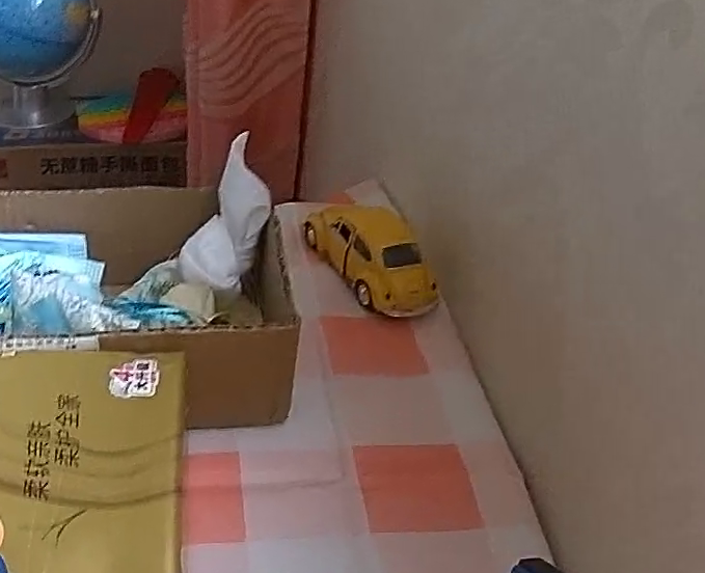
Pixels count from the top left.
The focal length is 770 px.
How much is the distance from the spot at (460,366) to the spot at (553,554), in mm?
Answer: 134 mm
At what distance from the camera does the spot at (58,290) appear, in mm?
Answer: 361 mm
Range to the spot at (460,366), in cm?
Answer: 44.7 cm
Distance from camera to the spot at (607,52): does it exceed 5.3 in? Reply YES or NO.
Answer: YES
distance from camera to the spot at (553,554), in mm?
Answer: 344 mm
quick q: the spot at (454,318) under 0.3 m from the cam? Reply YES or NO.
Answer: NO
